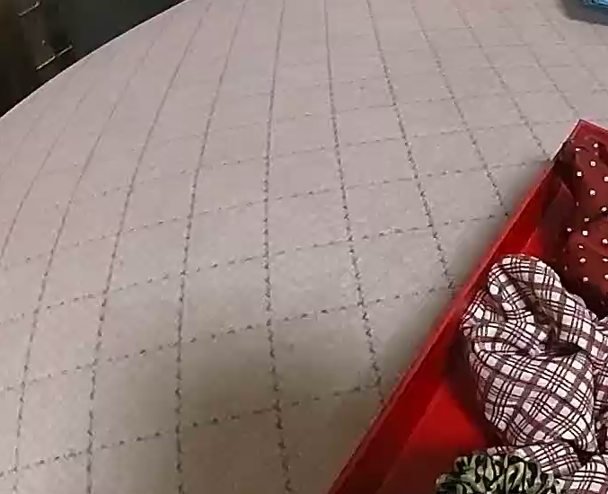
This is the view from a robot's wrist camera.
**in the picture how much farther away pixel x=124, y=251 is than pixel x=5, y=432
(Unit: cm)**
5.5 centimetres

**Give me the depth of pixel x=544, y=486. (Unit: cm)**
11.0 centimetres

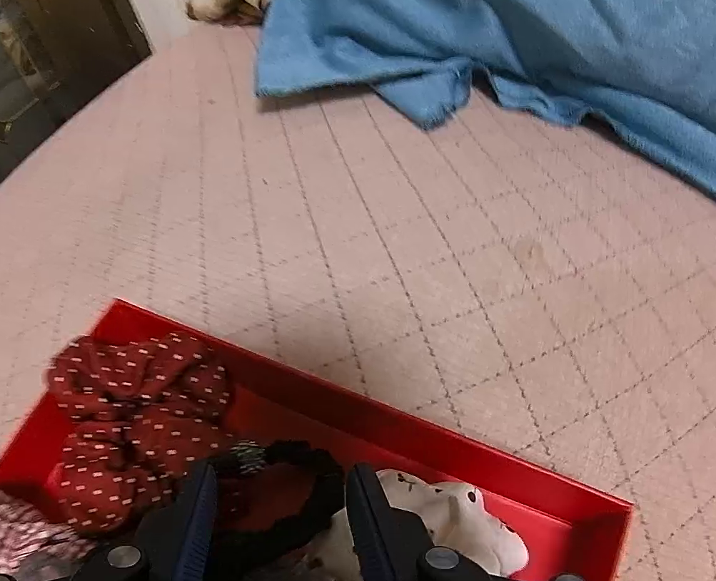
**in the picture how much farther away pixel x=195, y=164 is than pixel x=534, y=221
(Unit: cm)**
7.0 centimetres

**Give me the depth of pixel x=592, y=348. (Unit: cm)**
19.2 centimetres

